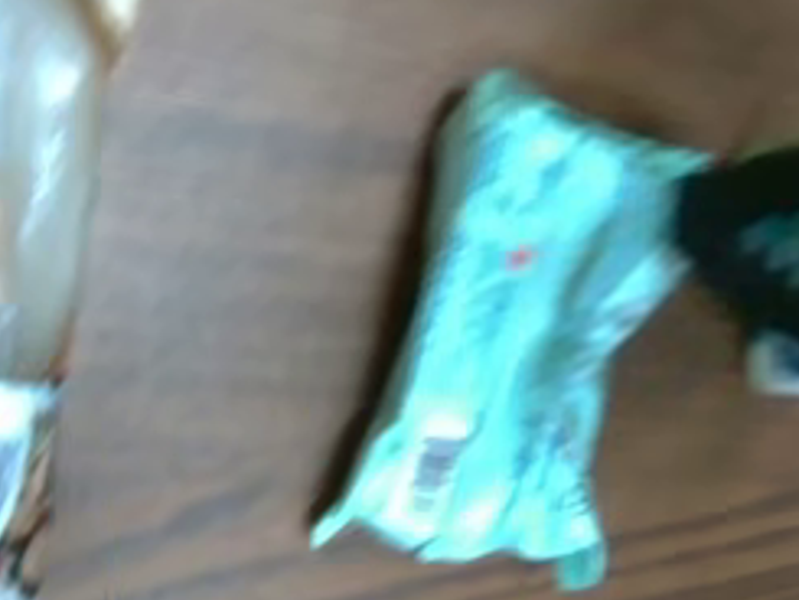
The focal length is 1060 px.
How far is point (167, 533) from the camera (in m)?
0.265
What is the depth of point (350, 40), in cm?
26.7
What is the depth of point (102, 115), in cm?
24.9
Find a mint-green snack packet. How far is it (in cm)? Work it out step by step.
Location: (552, 265)
Edges: (455, 562), (596, 124)
Span in the image = √((596 − 455)² + (562 − 124)²) = 460 px
Physical span ≈ 11.5 cm
Depth = focal length × physical span ÷ span in the image = 1060 × 11.5 ÷ 460 = 26.5 cm
